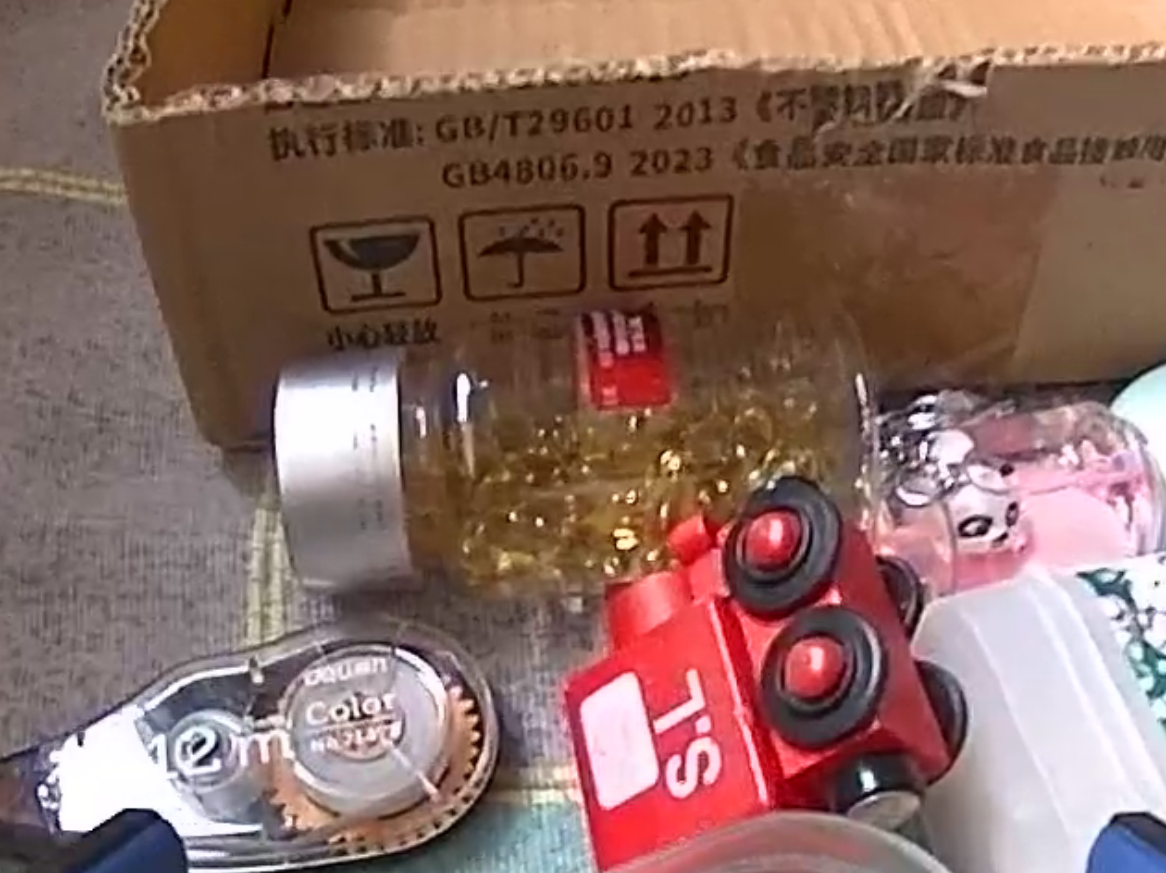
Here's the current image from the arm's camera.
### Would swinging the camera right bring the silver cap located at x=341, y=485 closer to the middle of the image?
No

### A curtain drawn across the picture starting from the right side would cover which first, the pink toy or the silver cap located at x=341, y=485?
The pink toy

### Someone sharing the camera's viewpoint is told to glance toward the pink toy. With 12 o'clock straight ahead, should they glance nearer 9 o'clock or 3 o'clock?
3 o'clock

